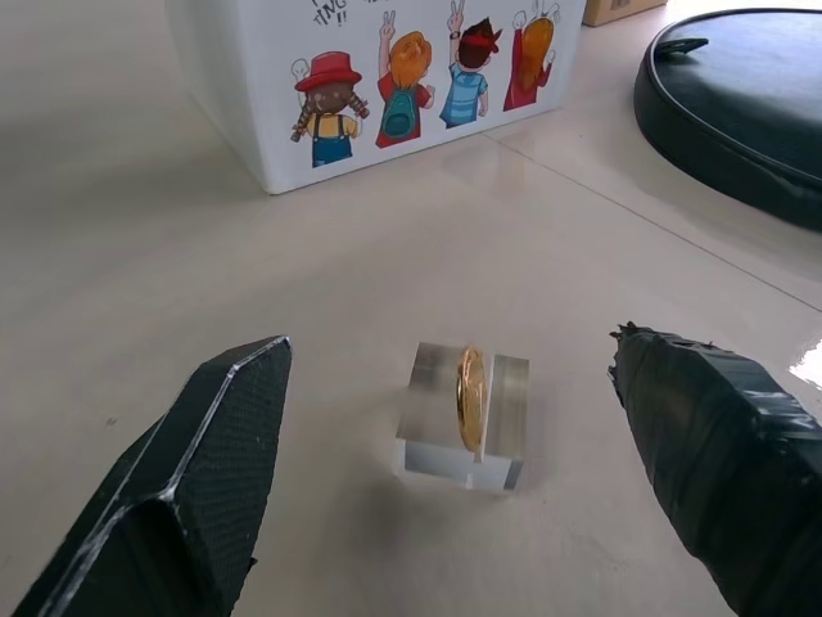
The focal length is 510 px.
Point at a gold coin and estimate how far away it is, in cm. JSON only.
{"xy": [469, 373], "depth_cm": 13.1}
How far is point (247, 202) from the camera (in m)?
0.23
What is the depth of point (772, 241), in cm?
22.0
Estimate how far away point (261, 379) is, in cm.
8.6
